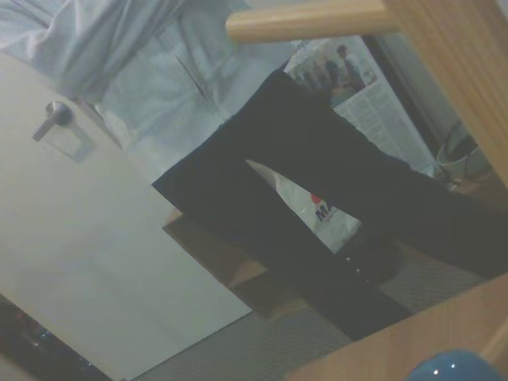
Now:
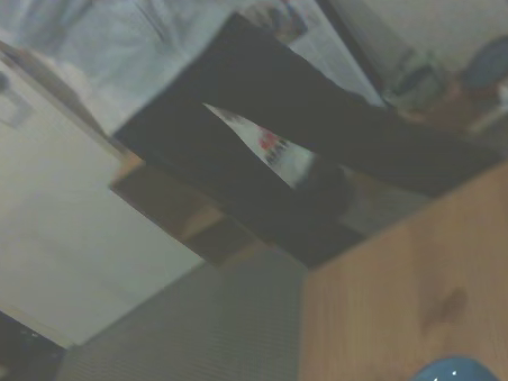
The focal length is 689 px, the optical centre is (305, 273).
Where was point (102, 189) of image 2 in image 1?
[158, 229]
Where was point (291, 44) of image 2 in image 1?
[345, 100]
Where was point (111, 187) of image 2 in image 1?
[165, 228]
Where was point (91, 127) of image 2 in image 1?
hidden
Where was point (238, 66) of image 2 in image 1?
[278, 126]
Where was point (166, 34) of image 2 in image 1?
[208, 91]
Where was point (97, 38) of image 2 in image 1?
[139, 92]
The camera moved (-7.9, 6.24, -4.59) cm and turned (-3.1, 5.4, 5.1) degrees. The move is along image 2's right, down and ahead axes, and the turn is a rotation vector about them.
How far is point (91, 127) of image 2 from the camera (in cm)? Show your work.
In image 1: hidden, so can't triangulate
Depth ~ 237.2 cm
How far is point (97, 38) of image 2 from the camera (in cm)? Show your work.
In image 1: (139, 92)
Lens distortion: small
Corrected for the turn = (139, 92) rotated by (3.1, -5.4, -5.1) degrees = (47, 65)
Disparity in x = 47 - 97 = -50 px
Pixels from centre = 47 - 305 = -258 px
Depth = (focal length * move right - pixels from centre * move ahead) / disparity = (689 * (-7.9) - (-258) * (-4.59)) / (-50) = (-5443.1 - 1184.22) / (-50) = -6627.32 / (-50) = 132.5 cm
